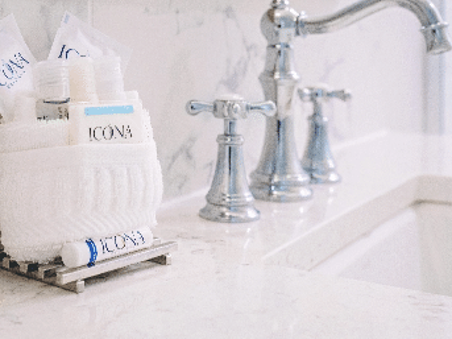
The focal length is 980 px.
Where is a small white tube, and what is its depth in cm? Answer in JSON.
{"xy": [104, 247], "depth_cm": 67.5}
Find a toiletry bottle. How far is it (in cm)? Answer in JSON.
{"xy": [52, 90], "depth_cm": 68.6}
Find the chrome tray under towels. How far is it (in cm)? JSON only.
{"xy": [84, 271], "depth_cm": 66.2}
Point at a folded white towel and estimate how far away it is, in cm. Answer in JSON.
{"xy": [73, 194], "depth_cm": 65.6}
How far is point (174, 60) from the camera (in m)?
0.917
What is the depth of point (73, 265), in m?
0.659
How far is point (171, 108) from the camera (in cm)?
91.7
